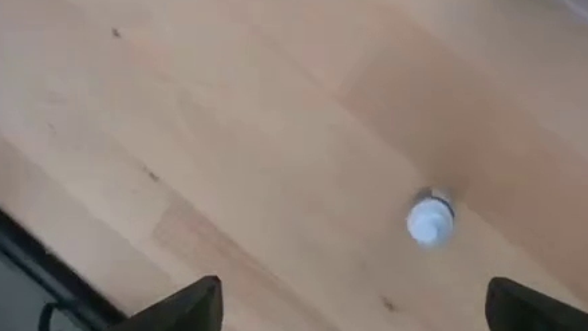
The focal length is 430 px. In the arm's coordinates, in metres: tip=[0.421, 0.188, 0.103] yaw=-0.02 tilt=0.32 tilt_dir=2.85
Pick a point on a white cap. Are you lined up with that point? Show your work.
White cap: pixel (429, 217)
Spot straight below the gripper: (404, 218)
Offset right in the image ≈ 0.010 m
Offset up in the image ≈ 0.004 m
Image right, in the arm's axes = (cos(yaw), sin(yaw)) = (cos(-0.02), sin(-0.02)) = (1.000, -0.020)
Image up, in the arm's axes = (-sin(yaw), cos(yaw)) = (0.020, 1.000)
Move = offset right × image right + offset up × image up = 0.010 × (1.000, -0.020) + 0.004 × (0.020, 1.000) = (0.010, 0.004) m
New position = tip + move = (0.421, 0.188) + (0.010, 0.004) = (0.431, 0.192) m
Length of the move = √(0.010² + 0.004²) = 0.011 m
Lined up (within 0.02 m)? 0.011 < 0.02, so yes
